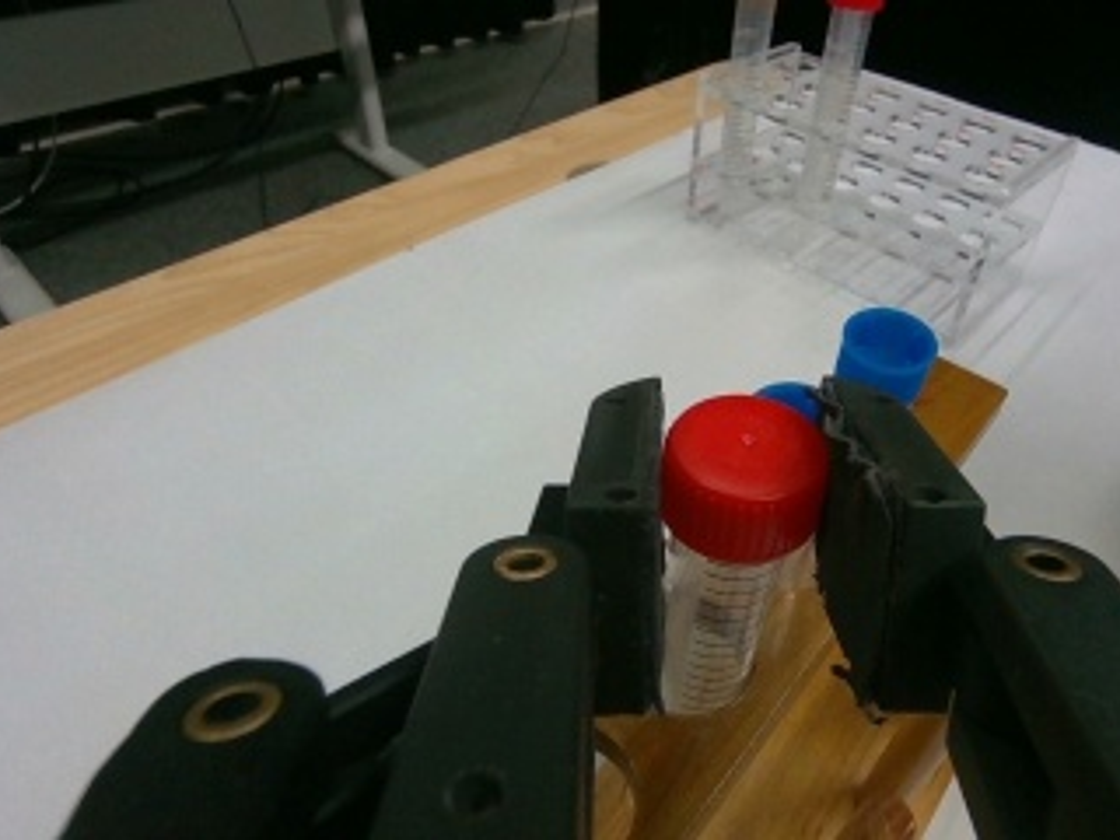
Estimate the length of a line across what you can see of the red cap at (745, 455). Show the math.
Real size: about 2.0 cm
Endpoints: (745, 397), (745, 561)
Size in pixels = 561 - 397 = 164 px
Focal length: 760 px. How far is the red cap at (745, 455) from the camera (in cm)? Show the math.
Depth = focal length * real size / size in pixels = 760 * 2.0 / 164 = 9.3 cm
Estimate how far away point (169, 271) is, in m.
0.374
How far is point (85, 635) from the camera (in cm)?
21.2
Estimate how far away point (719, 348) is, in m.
0.325
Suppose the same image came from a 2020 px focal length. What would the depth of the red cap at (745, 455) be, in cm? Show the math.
Depth = focal length * real size / size in pixels = 2020 * 2.0 / 164 = 24.6 cm
